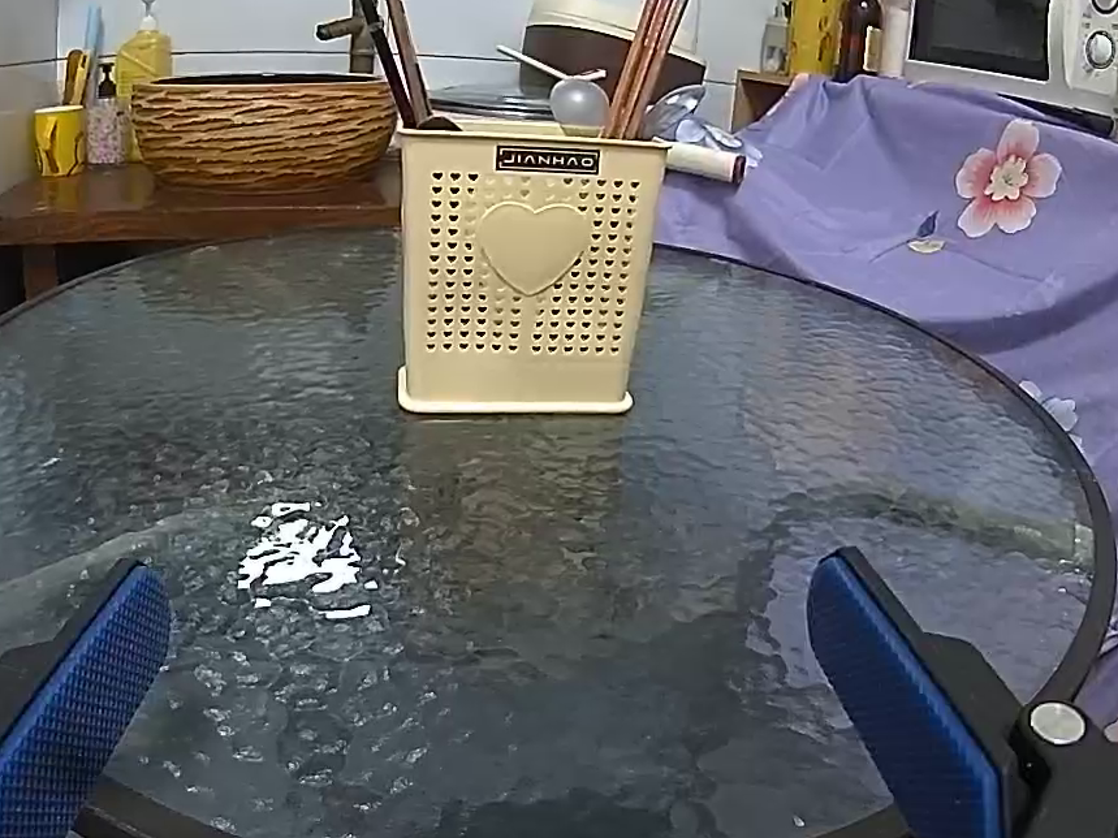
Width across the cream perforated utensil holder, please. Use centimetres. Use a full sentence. The true width of the cream perforated utensil holder is 13.1 centimetres.
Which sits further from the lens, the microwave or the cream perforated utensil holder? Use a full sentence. Of the pair the cream perforated utensil holder and the microwave, the one farther out is the microwave.
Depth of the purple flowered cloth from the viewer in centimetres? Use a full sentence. The scene depth at the purple flowered cloth is 67.7 centimetres.
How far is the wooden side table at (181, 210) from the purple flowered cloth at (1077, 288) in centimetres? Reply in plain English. Straight-line distance, the wooden side table to the purple flowered cloth: 102.4 centimetres.
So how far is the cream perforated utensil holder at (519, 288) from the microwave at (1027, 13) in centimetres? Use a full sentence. Between the cream perforated utensil holder and the microwave, the distance is 96.4 centimetres.
